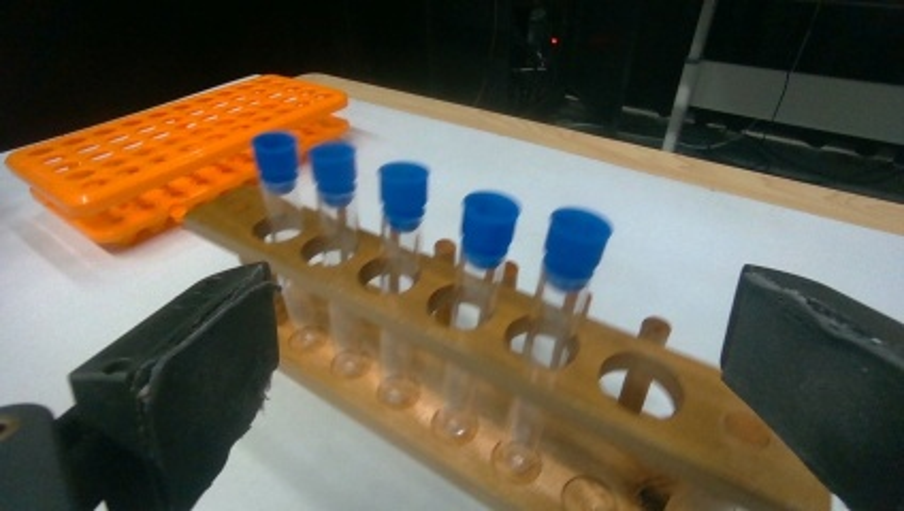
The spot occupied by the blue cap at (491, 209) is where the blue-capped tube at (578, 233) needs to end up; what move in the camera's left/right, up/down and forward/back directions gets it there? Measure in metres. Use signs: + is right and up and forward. -0.021, +0.007, +0.016
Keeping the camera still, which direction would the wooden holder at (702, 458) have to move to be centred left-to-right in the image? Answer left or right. left
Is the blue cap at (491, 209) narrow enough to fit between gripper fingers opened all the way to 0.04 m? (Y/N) Y
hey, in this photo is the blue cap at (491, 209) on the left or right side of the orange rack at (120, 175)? right
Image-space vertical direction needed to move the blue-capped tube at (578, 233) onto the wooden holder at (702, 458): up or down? down
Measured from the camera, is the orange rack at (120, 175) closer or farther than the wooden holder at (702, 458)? farther
